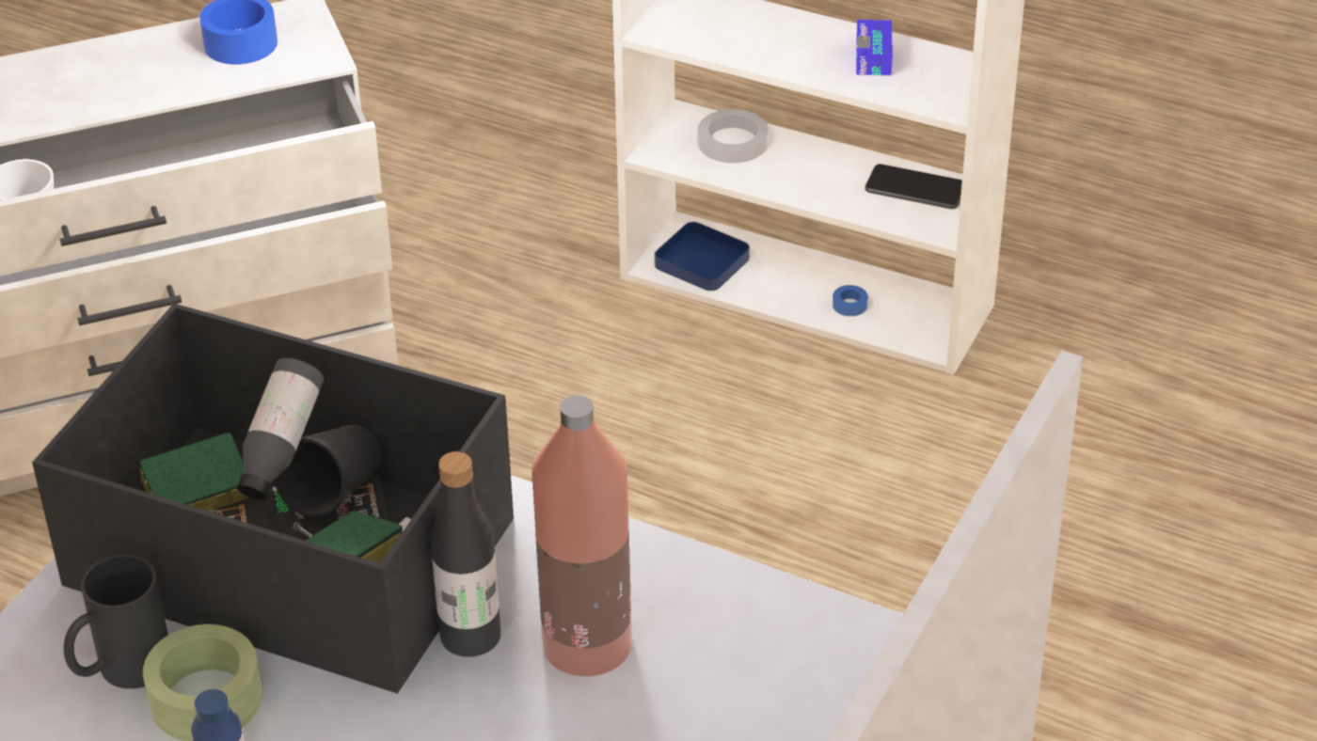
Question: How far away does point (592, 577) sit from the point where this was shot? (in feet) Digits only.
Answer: 7.6

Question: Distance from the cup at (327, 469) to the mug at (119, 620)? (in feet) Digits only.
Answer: 1.0

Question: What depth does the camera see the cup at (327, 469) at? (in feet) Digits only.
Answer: 8.4

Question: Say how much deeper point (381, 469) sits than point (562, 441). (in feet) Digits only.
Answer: 1.2

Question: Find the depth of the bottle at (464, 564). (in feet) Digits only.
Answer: 7.7

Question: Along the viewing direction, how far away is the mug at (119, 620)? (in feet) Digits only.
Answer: 7.7

